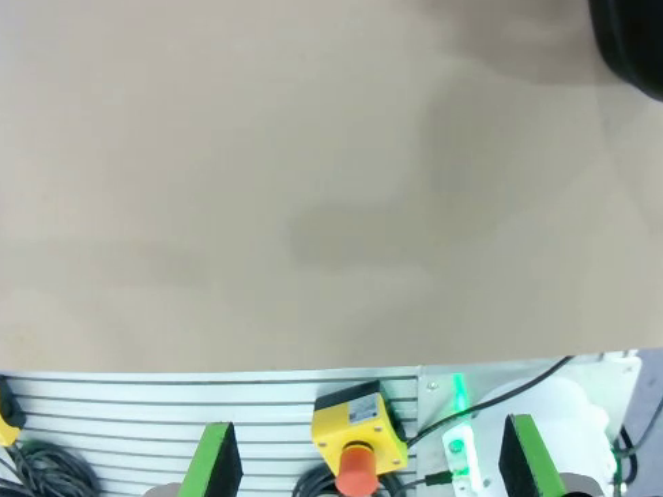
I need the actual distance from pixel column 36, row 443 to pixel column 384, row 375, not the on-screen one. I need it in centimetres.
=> 49.9
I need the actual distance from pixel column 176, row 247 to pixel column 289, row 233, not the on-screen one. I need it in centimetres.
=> 6.6
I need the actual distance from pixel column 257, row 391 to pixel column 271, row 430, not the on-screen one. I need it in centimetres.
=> 5.9
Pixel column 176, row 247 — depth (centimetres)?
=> 27.2
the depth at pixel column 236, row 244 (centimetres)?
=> 26.9
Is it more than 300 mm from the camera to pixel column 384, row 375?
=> yes
